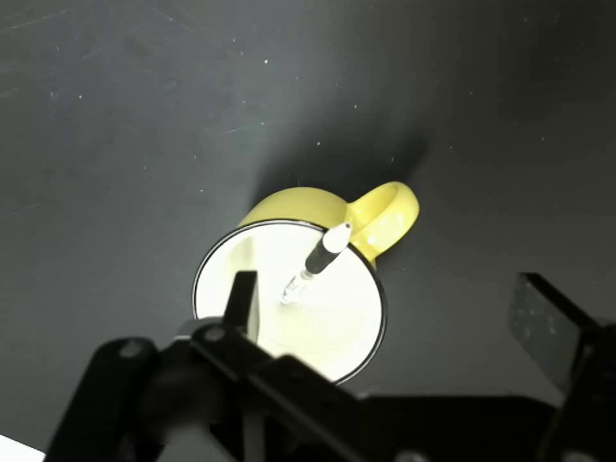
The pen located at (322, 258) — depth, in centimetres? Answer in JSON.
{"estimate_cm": 21.5}
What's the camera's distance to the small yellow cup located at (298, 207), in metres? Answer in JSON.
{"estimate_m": 0.239}
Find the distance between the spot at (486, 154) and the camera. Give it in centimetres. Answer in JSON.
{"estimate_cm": 28.1}
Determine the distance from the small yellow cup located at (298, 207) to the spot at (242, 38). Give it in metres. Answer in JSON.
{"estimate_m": 0.110}
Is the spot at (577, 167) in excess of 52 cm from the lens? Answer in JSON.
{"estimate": false}
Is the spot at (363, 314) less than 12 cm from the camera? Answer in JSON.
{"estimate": false}
